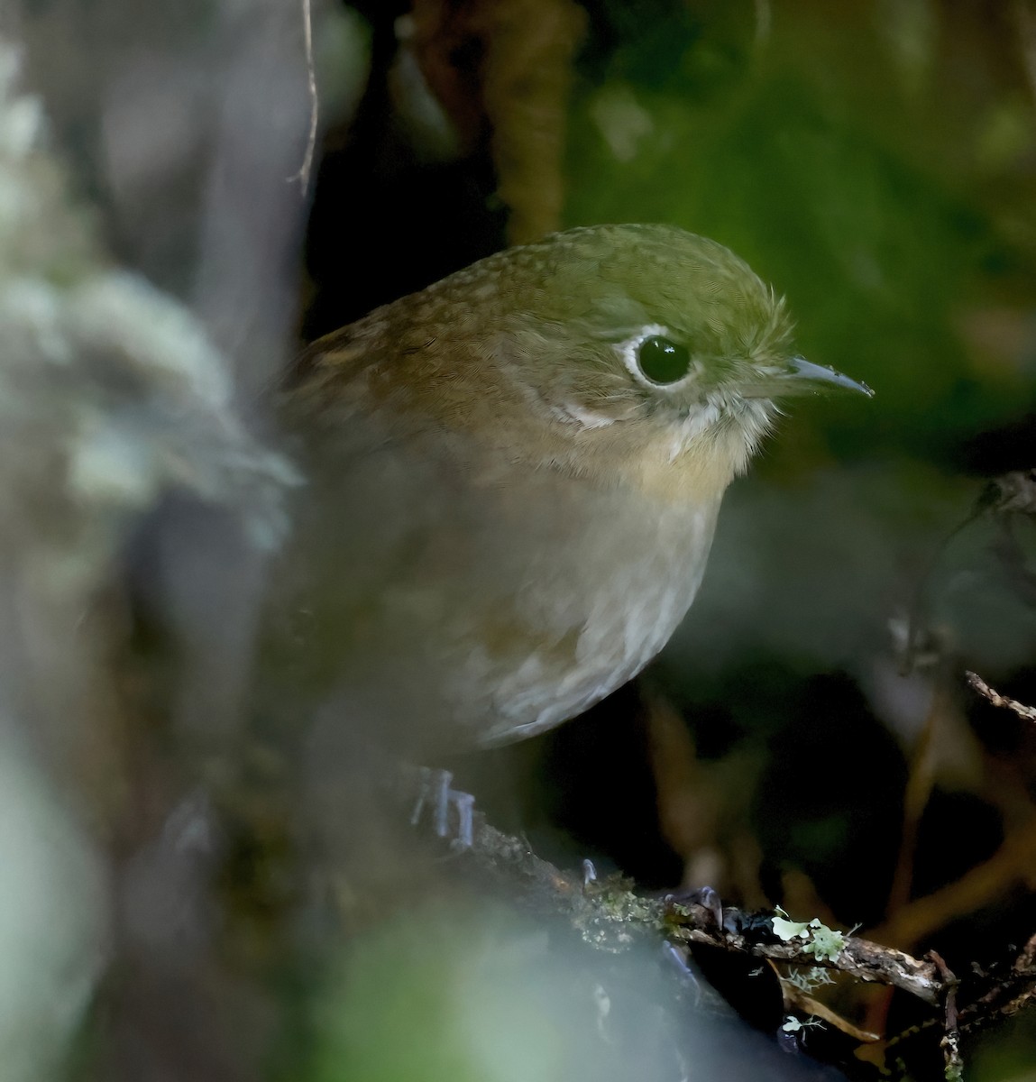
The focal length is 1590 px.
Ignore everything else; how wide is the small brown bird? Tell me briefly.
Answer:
I'd estimate 2.9 inches.
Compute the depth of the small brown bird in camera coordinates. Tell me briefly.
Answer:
10.7 inches, roughly.
